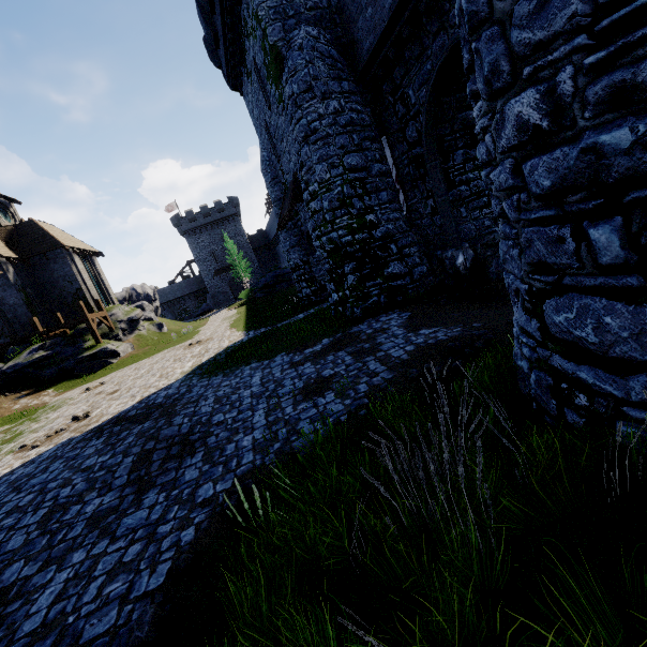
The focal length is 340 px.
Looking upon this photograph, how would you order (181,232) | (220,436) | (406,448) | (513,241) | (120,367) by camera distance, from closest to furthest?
(513,241), (406,448), (220,436), (120,367), (181,232)

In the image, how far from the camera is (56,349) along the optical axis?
22.6 metres

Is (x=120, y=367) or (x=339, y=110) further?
(x=120, y=367)

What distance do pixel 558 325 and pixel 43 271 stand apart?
35085 mm

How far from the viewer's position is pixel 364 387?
6833mm

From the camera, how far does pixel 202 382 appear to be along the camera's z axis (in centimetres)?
1161

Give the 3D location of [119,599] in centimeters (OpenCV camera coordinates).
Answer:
(-219, 297, 370)

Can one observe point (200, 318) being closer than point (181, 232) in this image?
Yes

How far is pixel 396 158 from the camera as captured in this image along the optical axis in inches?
538

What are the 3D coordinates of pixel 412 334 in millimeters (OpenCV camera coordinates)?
(2342, 300, 8947)

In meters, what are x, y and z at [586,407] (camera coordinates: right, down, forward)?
(2.67, 0.86, 3.44)

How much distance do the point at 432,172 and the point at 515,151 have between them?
9091 mm

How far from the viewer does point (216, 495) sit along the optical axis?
16.7ft

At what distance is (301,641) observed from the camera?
2554mm

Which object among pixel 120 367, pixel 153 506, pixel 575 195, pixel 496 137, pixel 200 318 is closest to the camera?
pixel 575 195

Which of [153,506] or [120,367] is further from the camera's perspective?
[120,367]

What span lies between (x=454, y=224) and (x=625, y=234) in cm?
977

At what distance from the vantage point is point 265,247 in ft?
214

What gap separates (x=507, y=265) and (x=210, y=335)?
19.3 metres

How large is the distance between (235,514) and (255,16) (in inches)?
644

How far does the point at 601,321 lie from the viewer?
120 inches

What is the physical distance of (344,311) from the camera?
13.5m

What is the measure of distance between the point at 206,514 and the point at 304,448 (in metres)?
1.58
